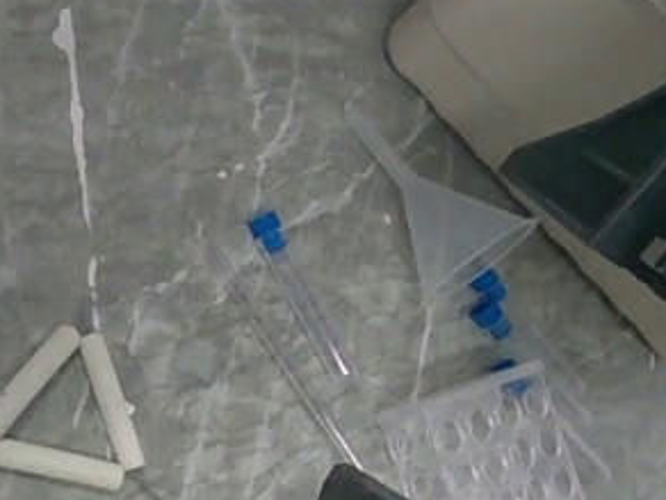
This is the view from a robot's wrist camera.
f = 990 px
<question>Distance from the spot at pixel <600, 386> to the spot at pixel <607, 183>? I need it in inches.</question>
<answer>In the real scene, the spot at pixel <607, 183> and the spot at pixel <600, 386> are separated by 8.3 in, point to point.</answer>
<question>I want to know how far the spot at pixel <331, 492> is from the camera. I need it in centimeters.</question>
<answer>Along the camera's viewing axis, the spot at pixel <331, 492> is 14.3 cm out.</answer>
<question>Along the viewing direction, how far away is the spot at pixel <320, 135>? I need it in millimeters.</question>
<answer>The range from the camera to the spot at pixel <320, 135> is 493 mm.</answer>
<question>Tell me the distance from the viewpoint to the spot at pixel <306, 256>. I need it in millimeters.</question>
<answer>The spot at pixel <306, 256> sits 465 mm from the camera.</answer>
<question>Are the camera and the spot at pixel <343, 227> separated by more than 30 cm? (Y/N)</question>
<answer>Y.</answer>
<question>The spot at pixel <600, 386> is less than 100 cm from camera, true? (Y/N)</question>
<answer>Y.</answer>
